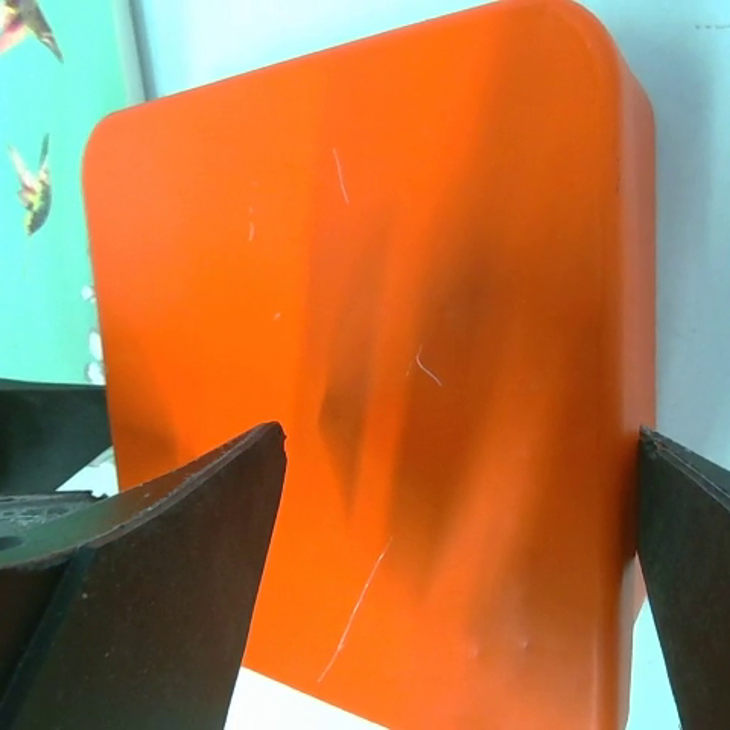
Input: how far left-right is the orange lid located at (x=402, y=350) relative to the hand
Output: Left 11 mm
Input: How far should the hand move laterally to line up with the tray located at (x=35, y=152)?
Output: Left 225 mm
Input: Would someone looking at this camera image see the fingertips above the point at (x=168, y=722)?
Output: Yes
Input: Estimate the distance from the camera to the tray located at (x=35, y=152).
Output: 318 mm
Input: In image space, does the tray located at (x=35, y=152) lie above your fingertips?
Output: Yes
